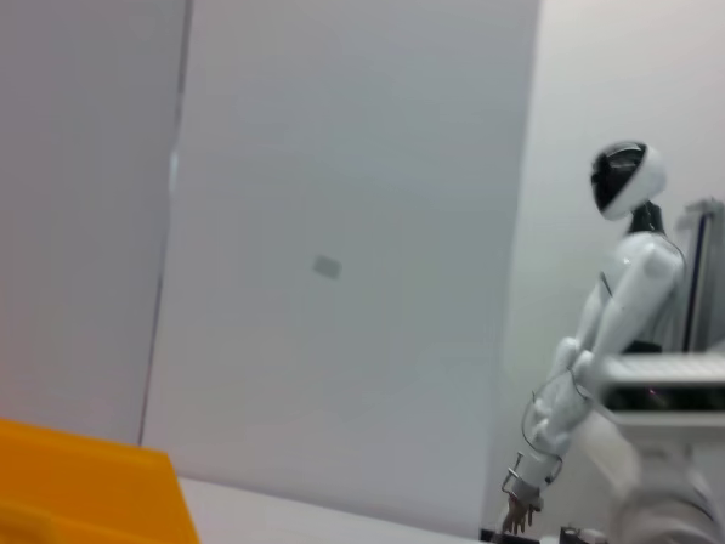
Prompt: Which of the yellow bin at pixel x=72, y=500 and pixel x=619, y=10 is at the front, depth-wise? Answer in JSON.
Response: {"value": "yellow bin at pixel x=72, y=500"}

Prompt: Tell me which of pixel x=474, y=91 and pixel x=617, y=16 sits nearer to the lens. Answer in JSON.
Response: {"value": "pixel x=474, y=91"}

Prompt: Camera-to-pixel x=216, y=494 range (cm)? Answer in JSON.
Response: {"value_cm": 71.0}

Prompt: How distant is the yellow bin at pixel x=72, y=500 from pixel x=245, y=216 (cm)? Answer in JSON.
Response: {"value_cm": 39.0}

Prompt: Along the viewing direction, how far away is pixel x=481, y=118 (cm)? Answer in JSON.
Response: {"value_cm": 80.3}

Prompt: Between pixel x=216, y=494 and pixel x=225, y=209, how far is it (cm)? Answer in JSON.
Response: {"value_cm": 32.3}

